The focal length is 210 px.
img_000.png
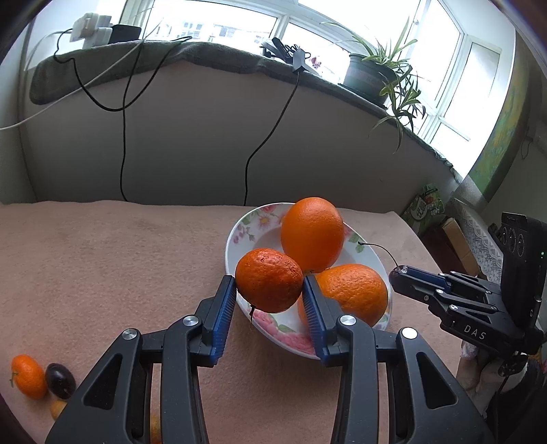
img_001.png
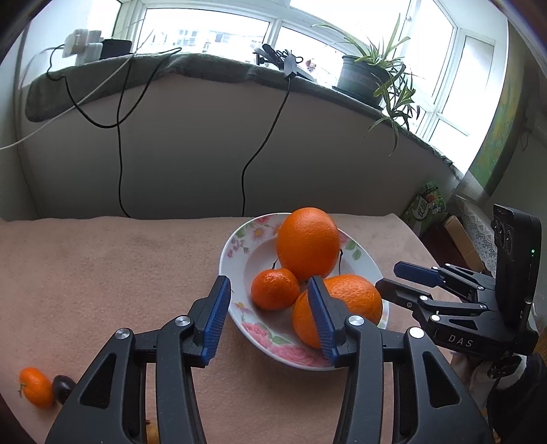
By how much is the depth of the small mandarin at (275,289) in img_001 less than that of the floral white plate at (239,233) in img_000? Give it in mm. 32 millimetres
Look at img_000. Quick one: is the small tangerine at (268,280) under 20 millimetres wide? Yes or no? No
